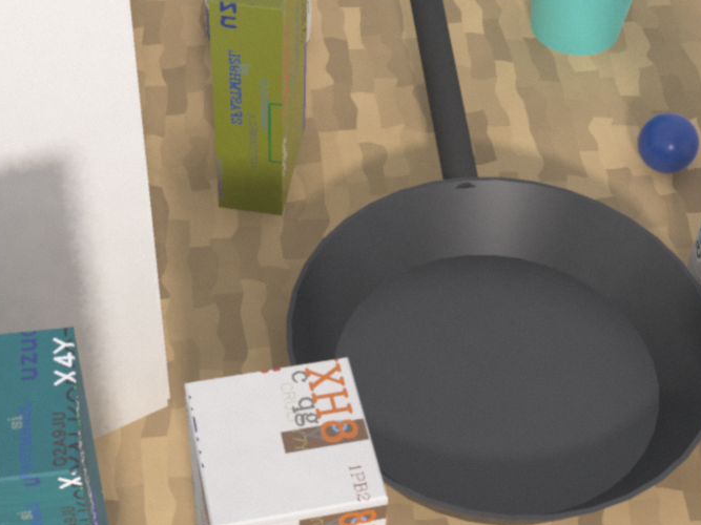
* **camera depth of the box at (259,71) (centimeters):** 80.5
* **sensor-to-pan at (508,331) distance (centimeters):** 83.2
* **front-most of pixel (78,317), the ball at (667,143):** pixel (78,317)
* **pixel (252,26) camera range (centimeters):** 78.1
